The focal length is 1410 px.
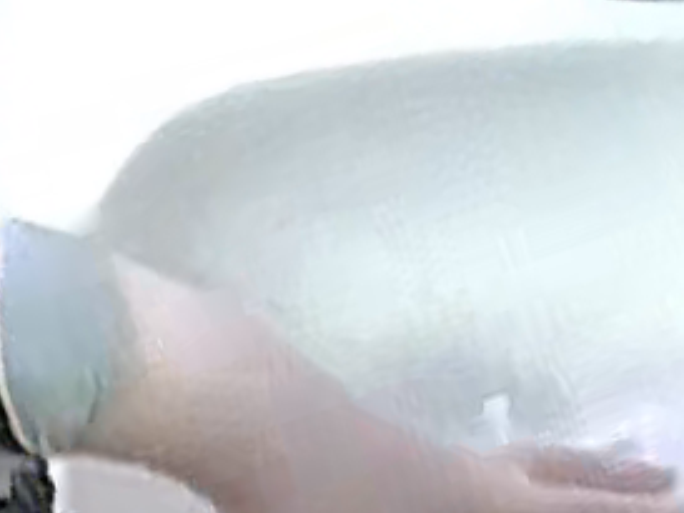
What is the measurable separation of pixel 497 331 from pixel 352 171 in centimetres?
10.4

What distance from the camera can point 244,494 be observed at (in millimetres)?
351

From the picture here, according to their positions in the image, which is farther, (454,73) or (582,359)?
(582,359)

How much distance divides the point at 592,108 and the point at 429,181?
0.239 ft

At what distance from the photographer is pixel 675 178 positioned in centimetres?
57.8

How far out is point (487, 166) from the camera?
578 millimetres

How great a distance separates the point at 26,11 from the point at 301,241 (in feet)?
0.463

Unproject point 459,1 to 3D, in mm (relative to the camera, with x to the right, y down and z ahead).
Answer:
(45, -97, 538)

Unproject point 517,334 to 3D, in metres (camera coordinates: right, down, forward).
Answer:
(0.078, 0.034, 0.620)

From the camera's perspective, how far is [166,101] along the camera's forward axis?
1.774 ft

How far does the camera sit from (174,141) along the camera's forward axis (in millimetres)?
545

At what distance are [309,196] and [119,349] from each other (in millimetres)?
246

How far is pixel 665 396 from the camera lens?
0.625m

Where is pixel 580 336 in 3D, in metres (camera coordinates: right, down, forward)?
(0.106, 0.036, 0.619)

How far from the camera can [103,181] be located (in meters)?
0.545

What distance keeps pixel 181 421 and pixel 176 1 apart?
243 mm

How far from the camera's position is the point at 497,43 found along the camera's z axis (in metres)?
0.539

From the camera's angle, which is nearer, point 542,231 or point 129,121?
point 129,121

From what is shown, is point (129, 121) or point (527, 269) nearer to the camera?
point (129, 121)

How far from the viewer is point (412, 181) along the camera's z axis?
1.903 feet

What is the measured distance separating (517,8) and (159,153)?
0.147 meters
